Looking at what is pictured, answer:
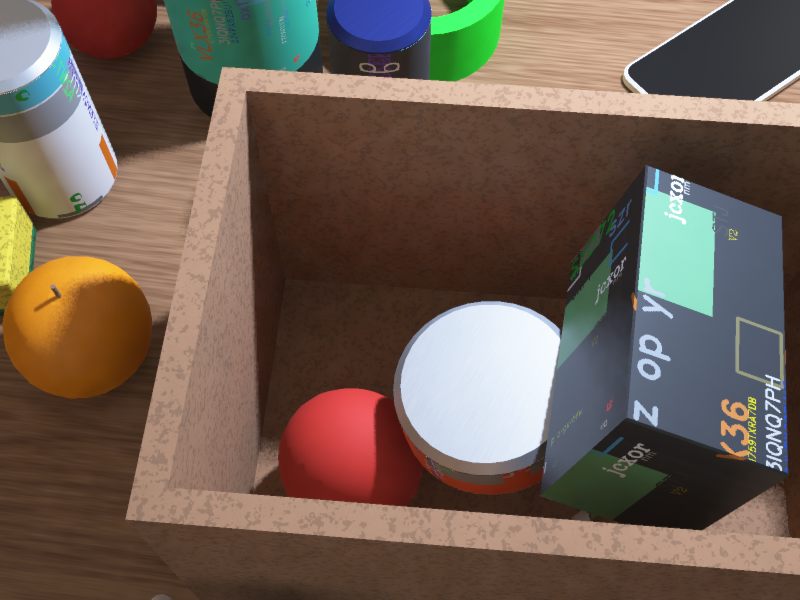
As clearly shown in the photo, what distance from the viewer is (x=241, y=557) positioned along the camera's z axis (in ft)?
1.228

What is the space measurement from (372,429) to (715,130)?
20.1cm

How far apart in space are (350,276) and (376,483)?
14.8 centimetres

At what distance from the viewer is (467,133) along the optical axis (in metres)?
0.437

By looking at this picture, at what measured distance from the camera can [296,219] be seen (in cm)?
51.3

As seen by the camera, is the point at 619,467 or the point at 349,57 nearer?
the point at 619,467

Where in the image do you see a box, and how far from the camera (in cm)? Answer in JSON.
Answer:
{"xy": [671, 360], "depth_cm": 35.6}

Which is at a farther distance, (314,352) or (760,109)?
(314,352)

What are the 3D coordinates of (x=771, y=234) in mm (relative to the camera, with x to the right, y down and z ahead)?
(153, -27, 406)

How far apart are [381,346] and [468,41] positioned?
204 millimetres

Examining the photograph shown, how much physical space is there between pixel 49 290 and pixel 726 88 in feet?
1.402

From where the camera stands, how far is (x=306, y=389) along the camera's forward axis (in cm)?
53.9

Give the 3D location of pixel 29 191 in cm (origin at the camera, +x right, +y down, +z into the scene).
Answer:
(-21.2, -6.2, 56.5)

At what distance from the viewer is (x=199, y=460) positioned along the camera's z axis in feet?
1.270

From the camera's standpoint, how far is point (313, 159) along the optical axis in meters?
0.464

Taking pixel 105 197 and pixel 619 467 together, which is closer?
pixel 619 467

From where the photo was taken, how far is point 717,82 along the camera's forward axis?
2.074 ft

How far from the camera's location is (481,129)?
43.4 cm
